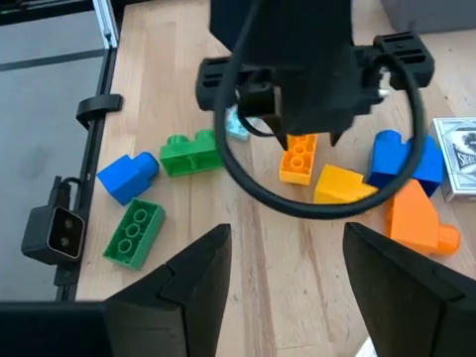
### Looking at the image, does the blue brick at x=125, y=177 sit to the right of the end effector?
Nope.

### Should the end effector go left or right so it's aligned with the green brick at x=127, y=251?
It's left for the green brick at x=127, y=251.

### How far forward, along the gripper's axis, is the blue brick at x=125, y=177 from the tips of the jaws? (Unit: mm)
Still 213 mm.

### If the hand keeps moving straight where it points, how far until the fingertips are level with the green brick at x=127, y=251? (Unit: mm)
About 159 mm, forward only.

